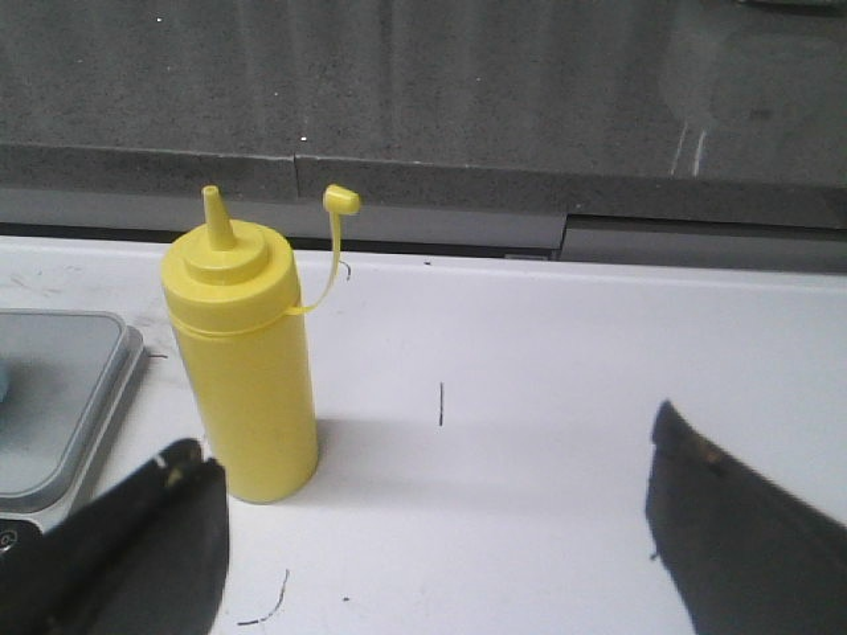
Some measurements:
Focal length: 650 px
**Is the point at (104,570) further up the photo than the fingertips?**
no

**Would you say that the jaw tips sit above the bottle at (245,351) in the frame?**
no

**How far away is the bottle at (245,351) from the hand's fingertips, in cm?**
20.5

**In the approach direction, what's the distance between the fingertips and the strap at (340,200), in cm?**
14.8

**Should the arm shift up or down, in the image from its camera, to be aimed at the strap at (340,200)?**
up

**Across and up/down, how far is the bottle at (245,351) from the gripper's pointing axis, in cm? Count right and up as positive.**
[-8.5, -5.7]

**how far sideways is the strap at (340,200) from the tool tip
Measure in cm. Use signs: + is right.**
-3.4

